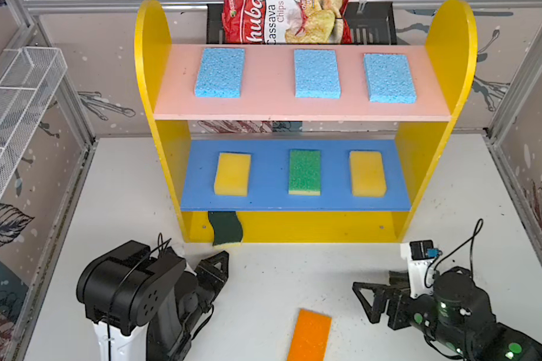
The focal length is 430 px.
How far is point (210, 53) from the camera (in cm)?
78.2
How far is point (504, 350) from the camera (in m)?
0.576
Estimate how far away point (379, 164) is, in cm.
95.3
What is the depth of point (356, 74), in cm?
76.6
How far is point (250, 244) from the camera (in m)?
0.988
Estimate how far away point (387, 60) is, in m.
0.771
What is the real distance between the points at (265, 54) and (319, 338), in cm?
56.1
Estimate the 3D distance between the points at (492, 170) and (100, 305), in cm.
103.9
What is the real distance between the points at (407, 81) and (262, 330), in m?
0.562
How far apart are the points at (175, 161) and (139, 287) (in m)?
0.329
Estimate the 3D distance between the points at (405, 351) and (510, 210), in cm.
48.1
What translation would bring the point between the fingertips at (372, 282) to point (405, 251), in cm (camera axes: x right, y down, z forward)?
3.6, -7.2, -8.0
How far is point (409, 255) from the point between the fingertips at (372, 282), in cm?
11.5
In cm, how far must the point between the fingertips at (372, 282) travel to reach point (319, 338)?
16.5
